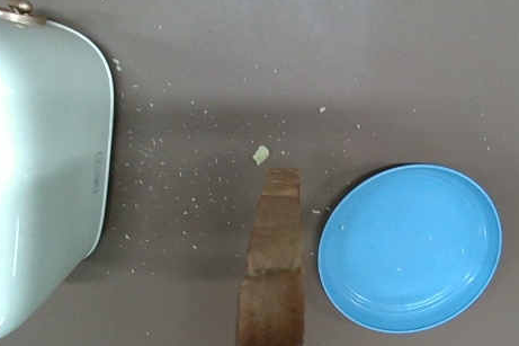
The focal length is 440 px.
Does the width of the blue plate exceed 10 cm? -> Yes
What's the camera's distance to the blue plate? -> 47.8 cm
